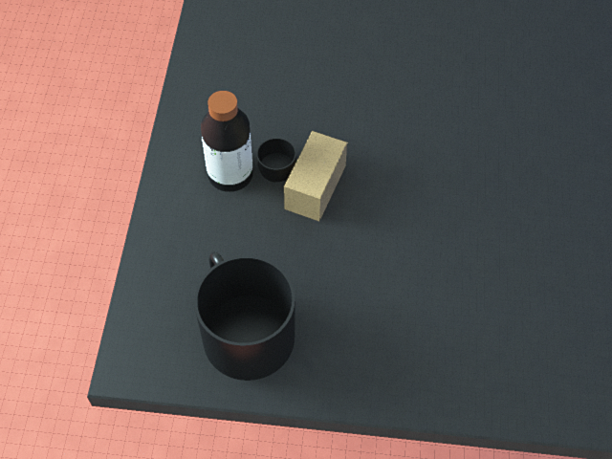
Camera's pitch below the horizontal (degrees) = 59
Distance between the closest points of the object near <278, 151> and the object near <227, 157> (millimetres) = 5
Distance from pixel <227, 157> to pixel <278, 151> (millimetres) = 97
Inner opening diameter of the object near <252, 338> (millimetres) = 90
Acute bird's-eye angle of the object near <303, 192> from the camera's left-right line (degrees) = 68
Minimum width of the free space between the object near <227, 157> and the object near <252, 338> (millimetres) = 114
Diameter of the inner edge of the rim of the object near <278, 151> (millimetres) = 42
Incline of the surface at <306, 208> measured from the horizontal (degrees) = 90
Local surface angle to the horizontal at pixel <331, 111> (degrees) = 0
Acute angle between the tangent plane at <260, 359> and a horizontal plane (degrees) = 90
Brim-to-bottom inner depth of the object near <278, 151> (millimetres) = 26
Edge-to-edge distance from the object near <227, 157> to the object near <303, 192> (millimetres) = 51
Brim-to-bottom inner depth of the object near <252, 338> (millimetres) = 81
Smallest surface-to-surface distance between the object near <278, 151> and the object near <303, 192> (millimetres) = 8
